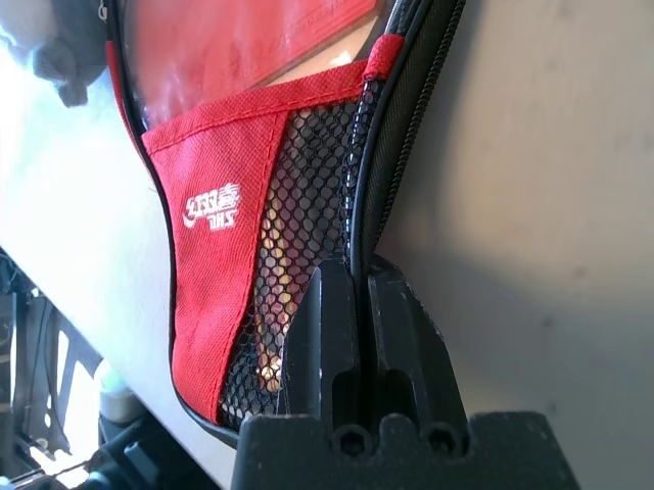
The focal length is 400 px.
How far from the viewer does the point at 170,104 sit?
0.20 meters

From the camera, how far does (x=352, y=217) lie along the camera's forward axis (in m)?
0.11

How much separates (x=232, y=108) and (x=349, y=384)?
0.360 ft

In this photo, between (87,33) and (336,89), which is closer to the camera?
(336,89)

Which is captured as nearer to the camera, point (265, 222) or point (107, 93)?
point (265, 222)

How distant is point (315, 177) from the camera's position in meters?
0.13

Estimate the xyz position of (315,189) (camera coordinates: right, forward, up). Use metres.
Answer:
(-0.002, 0.128, 0.018)

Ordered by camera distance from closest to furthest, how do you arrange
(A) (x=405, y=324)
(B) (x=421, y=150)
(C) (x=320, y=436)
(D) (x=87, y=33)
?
(C) (x=320, y=436) < (A) (x=405, y=324) < (B) (x=421, y=150) < (D) (x=87, y=33)

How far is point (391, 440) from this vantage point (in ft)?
0.20

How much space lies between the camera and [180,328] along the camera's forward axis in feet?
0.55

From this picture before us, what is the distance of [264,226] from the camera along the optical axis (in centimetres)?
13.7

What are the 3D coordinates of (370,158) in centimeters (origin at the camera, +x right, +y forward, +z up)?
(1.4, 11.3, 2.4)

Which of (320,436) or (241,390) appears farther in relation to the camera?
(241,390)

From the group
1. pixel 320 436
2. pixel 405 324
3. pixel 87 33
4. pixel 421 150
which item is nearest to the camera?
pixel 320 436

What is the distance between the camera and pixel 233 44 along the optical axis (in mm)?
176

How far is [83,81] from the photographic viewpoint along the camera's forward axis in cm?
22.3

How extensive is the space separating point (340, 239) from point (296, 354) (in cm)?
4.5

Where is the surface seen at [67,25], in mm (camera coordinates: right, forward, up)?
(-132, 208, 115)

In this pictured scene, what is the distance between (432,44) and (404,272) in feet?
0.22

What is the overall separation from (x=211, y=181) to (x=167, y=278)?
0.07 metres

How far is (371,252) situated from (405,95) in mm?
46

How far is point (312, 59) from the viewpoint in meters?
0.15

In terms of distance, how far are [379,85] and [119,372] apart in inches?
8.30
